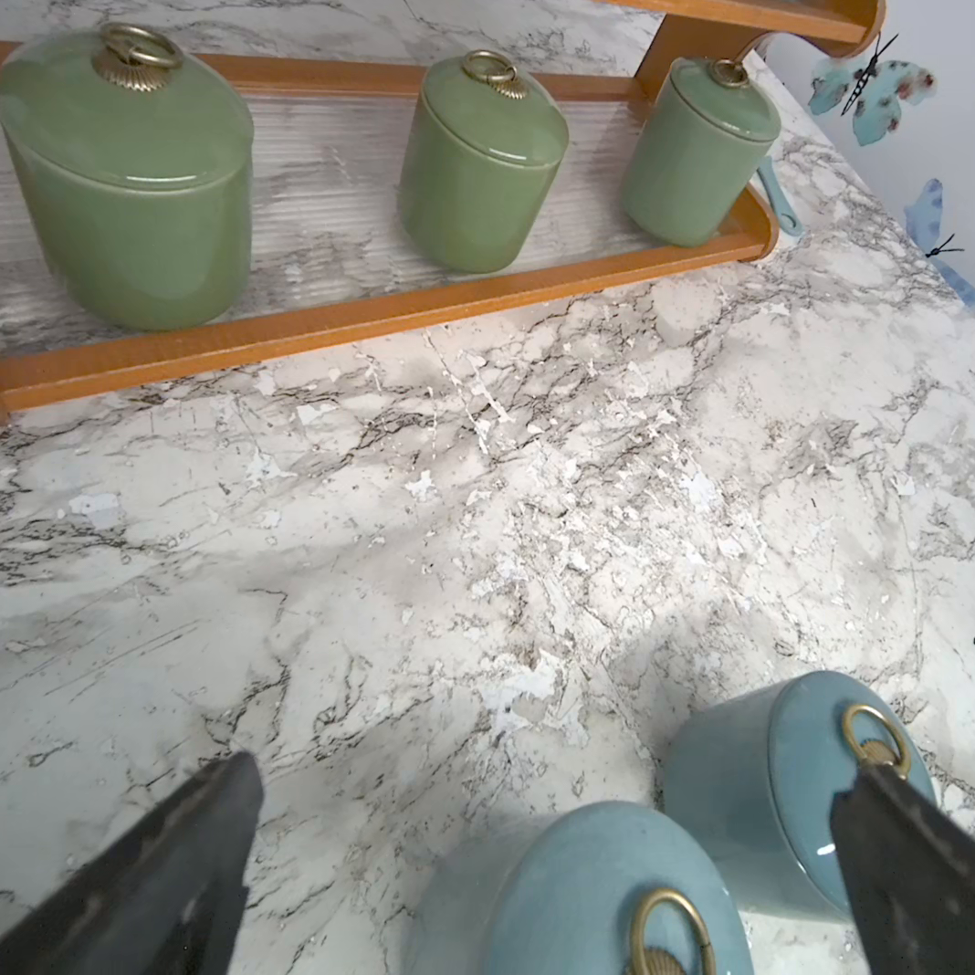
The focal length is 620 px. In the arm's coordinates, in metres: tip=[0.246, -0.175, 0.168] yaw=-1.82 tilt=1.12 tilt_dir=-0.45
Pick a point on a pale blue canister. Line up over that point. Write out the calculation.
Pale blue canister: pixel (572, 893)
Going straight down, the gripper lands at: (367, 849)
Error right in the picture: about 0.036 m
Error up in the picture: about -0.012 m
Picture right, in the arm's axes = (cos(yaw), sin(yaw)) = (cos(-1.82), sin(-1.82)) = (-0.247, -0.969)
Picture up, in the arm's axes = (-sin(yaw), cos(yaw)) = (0.969, -0.247)
Move = error right * picture right + error up * picture up = 0.036 * (-0.247, -0.969) + (-0.012) * (0.969, -0.247) = (-0.021, -0.032) m
Goal = tip + move = (0.246, -0.175) + (-0.021, -0.032) = (0.225, -0.207) m
Length of the move = sqrt((-0.021)^2 + (-0.032)^2) = 0.038 m
Lined up to begin with (within 0.02 m)? 0.038 >= 0.02, so no
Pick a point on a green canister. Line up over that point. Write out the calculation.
Green canister: pixel (712, 128)
Going straight down, the gripper lands at: (367, 849)
Error right in the picture: about 0.130 m
Error up in the picture: about 0.338 m
Picture right, in the arm's axes = (cos(yaw), sin(yaw)) = (cos(-1.82), sin(-1.82)) = (-0.247, -0.969)
Picture up, in the arm's axes = (-sin(yaw), cos(yaw)) = (0.969, -0.247)
Move = error right * picture right + error up * picture up = 0.130 * (-0.247, -0.969) + 0.338 * (0.969, -0.247) = (0.295, -0.209) m
Goal = tip + move = (0.246, -0.175) + (0.295, -0.209) = (0.541, -0.384) m
Length of the move = sqrt(0.295^2 + (-0.209)^2) = 0.362 m
Lined up to begin with (within 0.02 m)? 0.362 >= 0.02, so no
